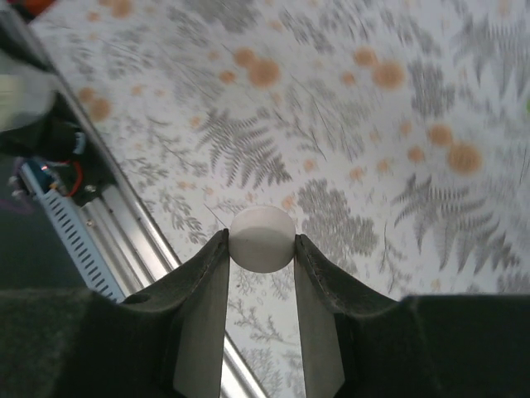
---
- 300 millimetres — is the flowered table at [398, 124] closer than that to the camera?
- no
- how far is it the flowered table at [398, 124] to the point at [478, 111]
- around 100 millimetres
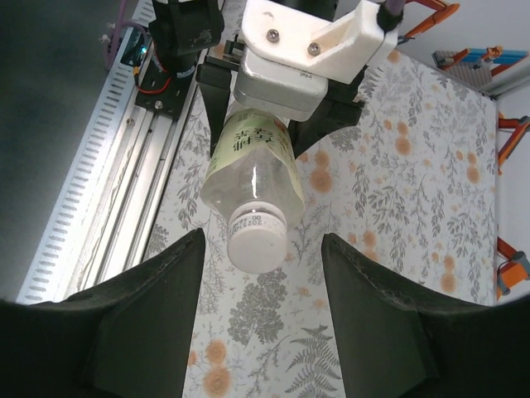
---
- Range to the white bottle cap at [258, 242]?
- around 155 millimetres
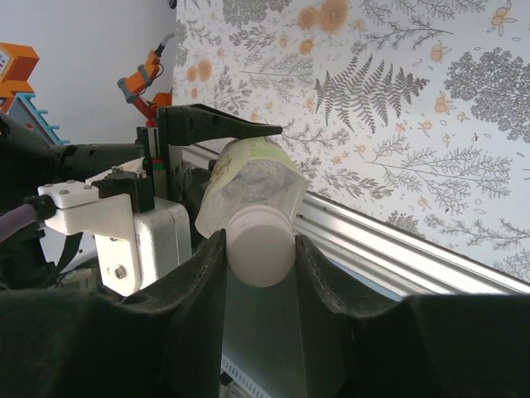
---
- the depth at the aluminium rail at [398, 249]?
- around 448 millimetres
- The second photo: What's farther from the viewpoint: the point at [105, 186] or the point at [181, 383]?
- the point at [105, 186]
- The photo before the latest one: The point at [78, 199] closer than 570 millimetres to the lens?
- yes
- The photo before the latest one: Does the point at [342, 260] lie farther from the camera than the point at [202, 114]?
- no
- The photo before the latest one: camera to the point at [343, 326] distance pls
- around 109 millimetres
